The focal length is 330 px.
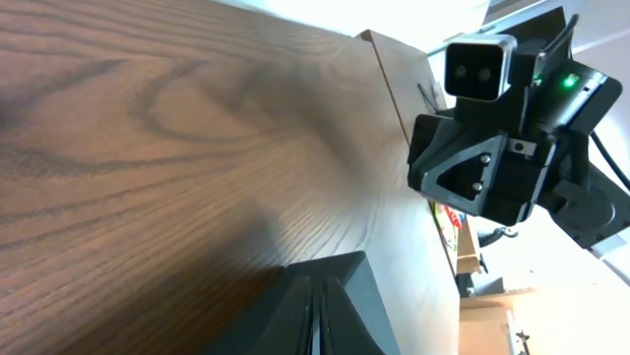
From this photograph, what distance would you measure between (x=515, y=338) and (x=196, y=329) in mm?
3217

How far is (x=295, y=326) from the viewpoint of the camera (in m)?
0.07

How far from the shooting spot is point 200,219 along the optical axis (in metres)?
0.25

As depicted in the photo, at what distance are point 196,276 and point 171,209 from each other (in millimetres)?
50

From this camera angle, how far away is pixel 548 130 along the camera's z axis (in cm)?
27.8

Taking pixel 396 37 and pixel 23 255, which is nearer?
pixel 23 255

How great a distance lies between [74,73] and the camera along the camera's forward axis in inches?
7.74

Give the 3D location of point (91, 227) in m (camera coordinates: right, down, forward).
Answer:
(-0.124, 0.028, 0.182)

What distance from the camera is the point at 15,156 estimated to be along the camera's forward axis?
0.529 ft

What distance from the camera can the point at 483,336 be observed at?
272.8 cm

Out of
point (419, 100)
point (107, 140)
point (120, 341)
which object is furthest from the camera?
point (419, 100)

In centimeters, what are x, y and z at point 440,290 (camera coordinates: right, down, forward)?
(31.1, 28.0, 81.6)

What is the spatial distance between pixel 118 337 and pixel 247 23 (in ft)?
1.11

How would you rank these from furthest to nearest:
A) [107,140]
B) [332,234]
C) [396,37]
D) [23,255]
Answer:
[396,37], [332,234], [107,140], [23,255]

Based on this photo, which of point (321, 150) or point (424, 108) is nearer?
point (321, 150)

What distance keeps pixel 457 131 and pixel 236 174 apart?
18.6 centimetres

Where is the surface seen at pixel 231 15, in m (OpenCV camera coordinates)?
(-0.093, -0.178, 0.362)

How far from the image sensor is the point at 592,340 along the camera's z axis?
2.46 m

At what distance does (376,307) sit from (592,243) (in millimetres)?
195

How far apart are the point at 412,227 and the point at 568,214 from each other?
1.574ft

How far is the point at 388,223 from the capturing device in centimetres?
62.3

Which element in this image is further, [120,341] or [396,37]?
[396,37]

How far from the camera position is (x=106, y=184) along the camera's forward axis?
0.639 feet
